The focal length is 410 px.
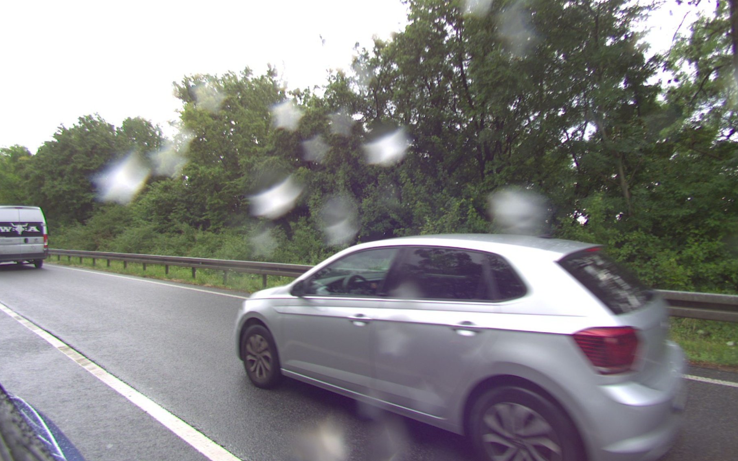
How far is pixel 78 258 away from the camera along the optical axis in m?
20.9

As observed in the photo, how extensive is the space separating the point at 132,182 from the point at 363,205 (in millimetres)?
27834

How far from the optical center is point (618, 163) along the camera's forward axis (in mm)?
8766

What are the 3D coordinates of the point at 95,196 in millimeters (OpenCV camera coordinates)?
(-20783, -2502, 30843)

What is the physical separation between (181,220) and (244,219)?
378cm

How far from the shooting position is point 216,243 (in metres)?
17.3

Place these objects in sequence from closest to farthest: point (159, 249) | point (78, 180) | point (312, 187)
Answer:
point (312, 187) → point (159, 249) → point (78, 180)

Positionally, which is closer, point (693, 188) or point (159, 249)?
point (693, 188)

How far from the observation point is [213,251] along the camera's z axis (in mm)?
17462

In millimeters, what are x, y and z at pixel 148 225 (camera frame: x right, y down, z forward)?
(-12071, -262, 22276)

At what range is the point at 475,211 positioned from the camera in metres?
11.2

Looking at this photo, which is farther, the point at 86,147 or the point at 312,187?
the point at 86,147

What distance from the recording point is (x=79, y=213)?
31634 mm

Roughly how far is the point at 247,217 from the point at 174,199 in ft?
14.7

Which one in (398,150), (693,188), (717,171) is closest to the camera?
(693,188)

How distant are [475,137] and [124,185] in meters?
30.4

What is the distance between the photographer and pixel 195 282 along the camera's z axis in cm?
1229

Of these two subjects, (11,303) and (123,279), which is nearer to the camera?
(11,303)

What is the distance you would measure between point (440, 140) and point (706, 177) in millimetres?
5984

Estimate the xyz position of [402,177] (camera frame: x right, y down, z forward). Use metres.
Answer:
(1.04, -1.59, 12.61)

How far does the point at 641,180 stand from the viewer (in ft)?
30.8

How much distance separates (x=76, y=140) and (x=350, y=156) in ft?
102

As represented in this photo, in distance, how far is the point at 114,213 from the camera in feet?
83.2
